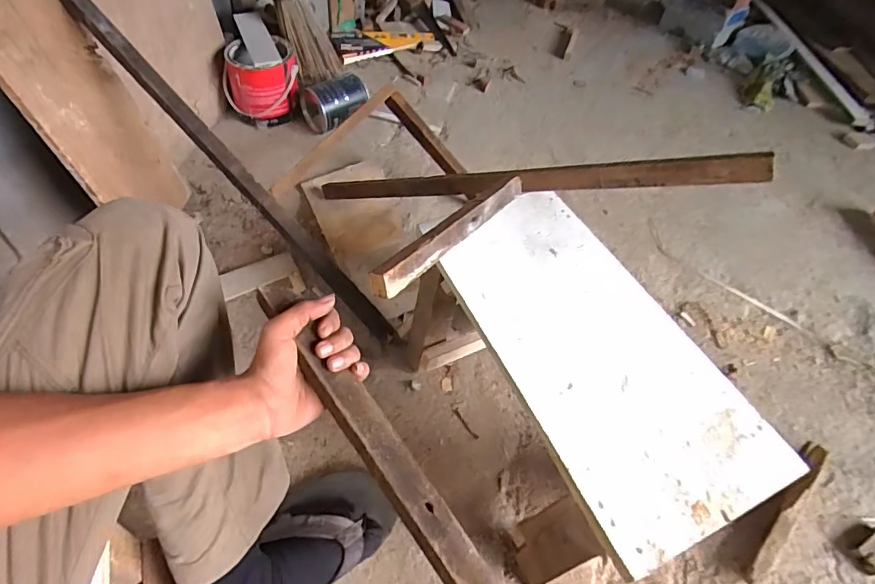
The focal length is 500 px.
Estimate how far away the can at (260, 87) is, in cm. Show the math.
Edge pixels: (272, 37), (272, 125)
Actual size ≈ 20.6 cm
Size in the image = 125 - 37 = 88 px
Distance = focal length * actual size / size in the image = 500 * 20.6 / 88 = 117.0 cm
